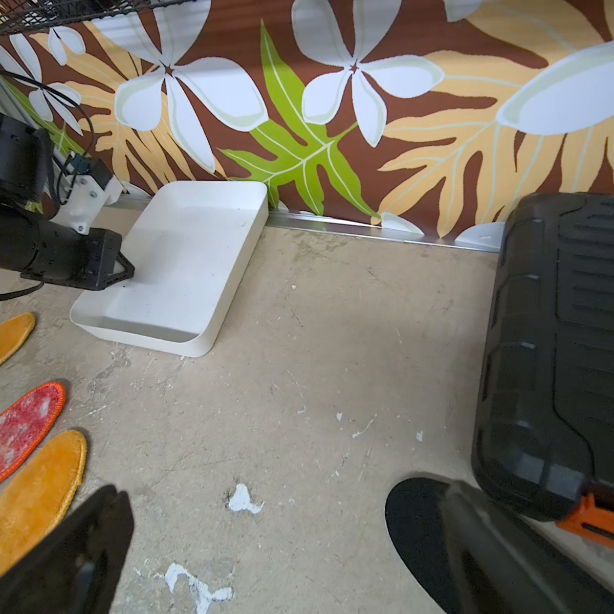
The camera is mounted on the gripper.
Question: Am I, at my fingertips, closer than 30 centimetres to the red-white patterned insole at x=1, y=448?
Answer: No

